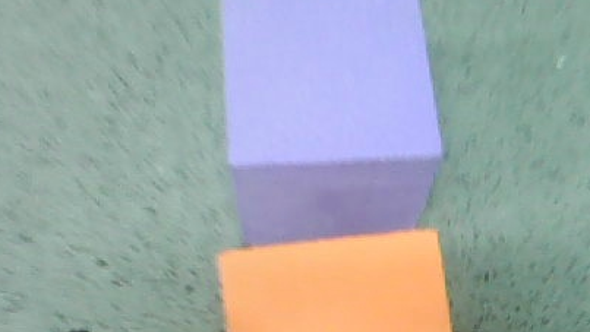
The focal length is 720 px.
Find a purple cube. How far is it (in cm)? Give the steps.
Location: (331, 110)
Opposite edges: (228, 115), (435, 105)
Apparent span = sqrt((435 - 228)^2 + (115 - 105)^2) = 207 px
Physical span: about 6.0 cm
Distance = focal length * physical span / apparent span = 720 * 6.0 / 207 = 20.9 cm
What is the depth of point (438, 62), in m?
0.286
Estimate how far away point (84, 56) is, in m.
0.280
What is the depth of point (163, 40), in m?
0.285
